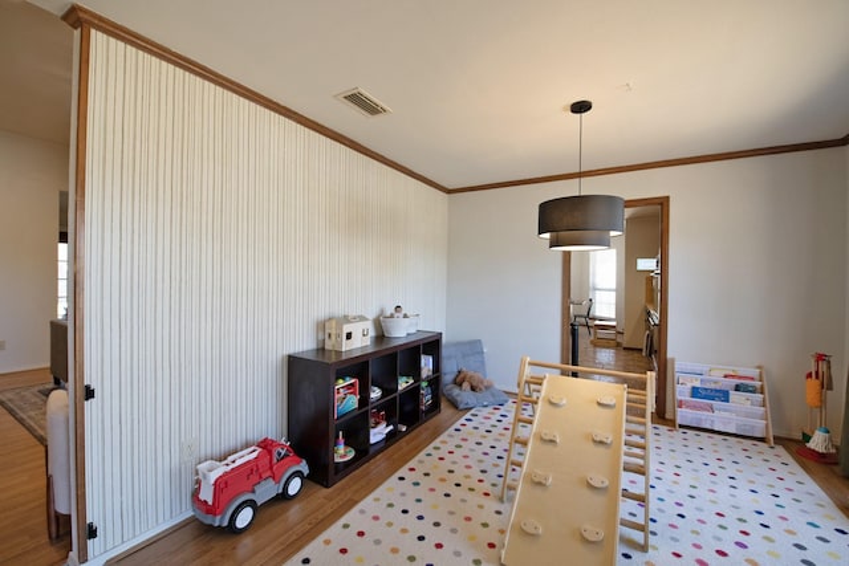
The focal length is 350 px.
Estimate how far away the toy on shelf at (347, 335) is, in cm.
275.0
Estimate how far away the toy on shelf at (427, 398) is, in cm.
352.5
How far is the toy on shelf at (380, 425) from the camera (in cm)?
288.5
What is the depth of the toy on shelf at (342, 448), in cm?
252.1
